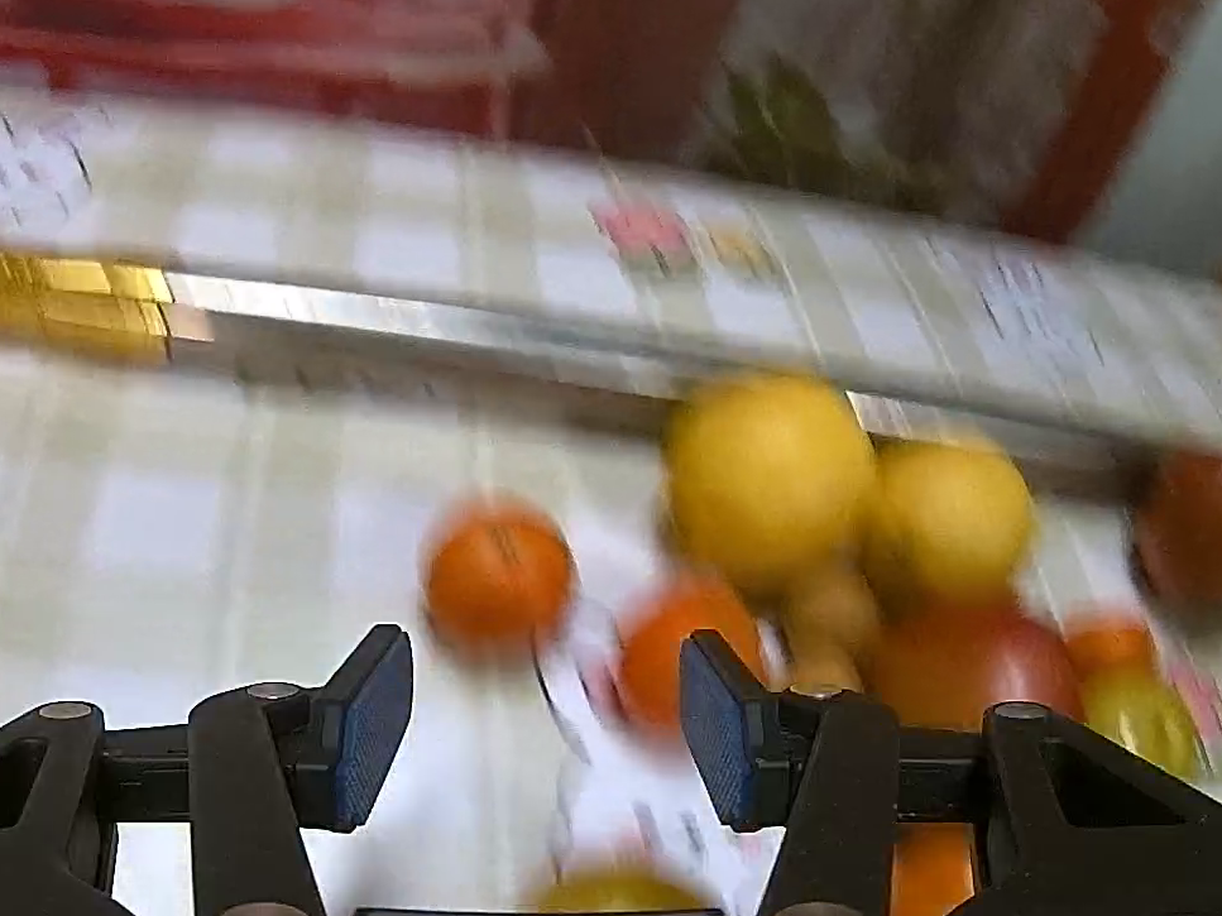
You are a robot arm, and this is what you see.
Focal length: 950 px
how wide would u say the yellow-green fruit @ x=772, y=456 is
6.0 centimetres
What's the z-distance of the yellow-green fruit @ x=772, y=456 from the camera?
24.0 centimetres
